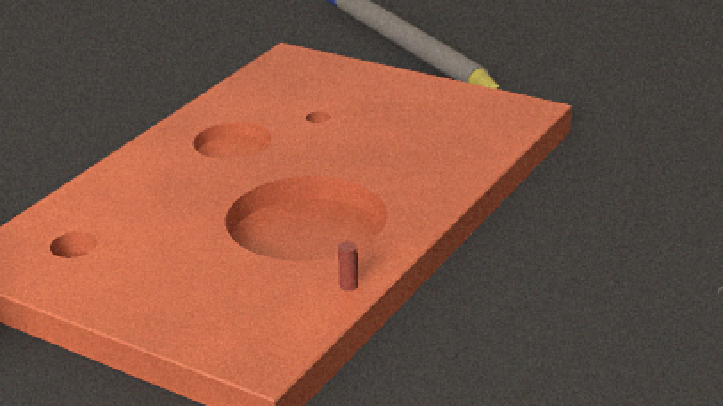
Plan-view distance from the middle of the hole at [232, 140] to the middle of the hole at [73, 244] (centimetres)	7
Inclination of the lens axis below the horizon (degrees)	31
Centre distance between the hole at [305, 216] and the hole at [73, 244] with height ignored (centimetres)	7
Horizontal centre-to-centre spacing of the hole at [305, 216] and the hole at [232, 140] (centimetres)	5
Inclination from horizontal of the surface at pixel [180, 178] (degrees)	0
